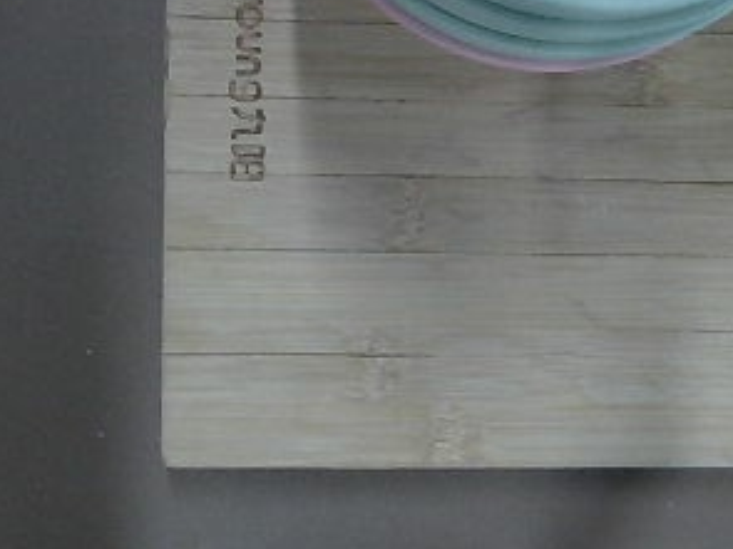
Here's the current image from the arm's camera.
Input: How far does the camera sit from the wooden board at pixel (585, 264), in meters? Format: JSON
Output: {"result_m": 0.342}
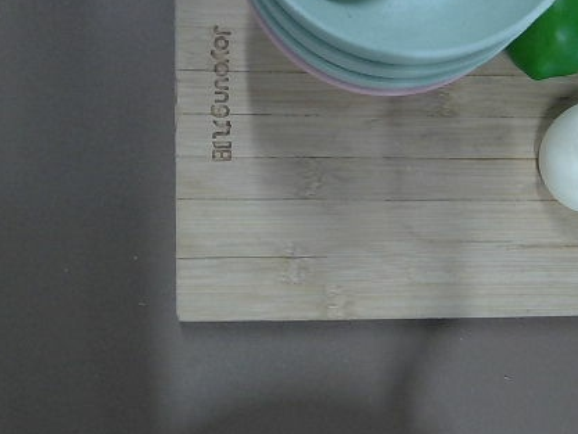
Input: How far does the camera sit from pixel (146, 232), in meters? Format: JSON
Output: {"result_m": 0.351}
